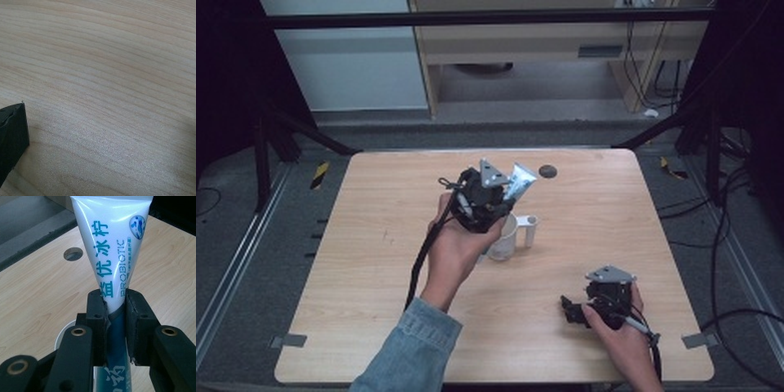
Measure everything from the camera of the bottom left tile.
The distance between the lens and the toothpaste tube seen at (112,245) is 3.2 in.
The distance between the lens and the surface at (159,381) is 2.7 in.
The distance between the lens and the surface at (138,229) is 3.2 in.
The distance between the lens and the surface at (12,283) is 15.9 in.
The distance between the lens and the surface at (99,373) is 3.7 in.
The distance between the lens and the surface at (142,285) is 14.5 in.
